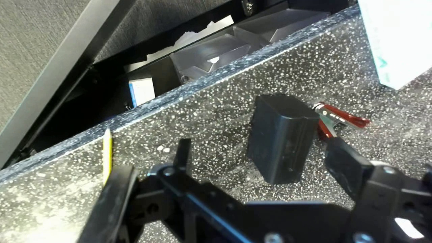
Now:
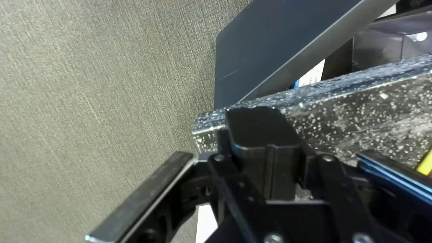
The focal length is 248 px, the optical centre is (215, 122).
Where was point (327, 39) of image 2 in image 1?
[12, 129]
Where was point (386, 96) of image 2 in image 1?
[44, 174]
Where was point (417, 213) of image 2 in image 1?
on the gripper
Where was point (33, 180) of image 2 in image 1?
out of view
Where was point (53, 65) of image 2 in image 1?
out of view
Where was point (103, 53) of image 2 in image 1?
out of view
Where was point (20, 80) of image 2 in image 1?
out of view
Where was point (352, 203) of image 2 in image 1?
on the gripper
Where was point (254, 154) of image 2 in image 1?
moved
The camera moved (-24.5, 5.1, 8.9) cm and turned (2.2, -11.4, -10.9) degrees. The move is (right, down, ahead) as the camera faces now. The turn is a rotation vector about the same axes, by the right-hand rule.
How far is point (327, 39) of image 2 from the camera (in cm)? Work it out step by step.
In image 1: (12, 129)
Lens distortion: small
Without the rotation = (12, 129) rotated by (-2.2, 11.4, 10.9) degrees = (85, 108)
Parallax in x = 85 - 327 = -242 px
Pixels from centre = 85 - 215 = -130 px
Depth = (focal length * move right - pixels from centre * move ahead) / parallax = (248 * (-24.5) - (-130) * 8.9) / (-242) = (-6076 - (-1157)) / (-242) = -4919 / (-242) = 20.3 cm
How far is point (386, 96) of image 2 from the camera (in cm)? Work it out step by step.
In image 1: (44, 174)
Lens distortion: small
Without the rotation = (44, 174) rotated by (-2.2, 11.4, 10.9) degrees = (101, 152)
Parallax in x = 101 - 386 = -285 px
Pixels from centre = 101 - 215 = -114 px
Depth = (focal length * move right - pixels from centre * move ahead) / parallax = (248 * (-24.5) - (-114) * 8.9) / (-285) = (-6076 - (-1014.6)) / (-285) = -5061.4 / (-285) = 17.8 cm
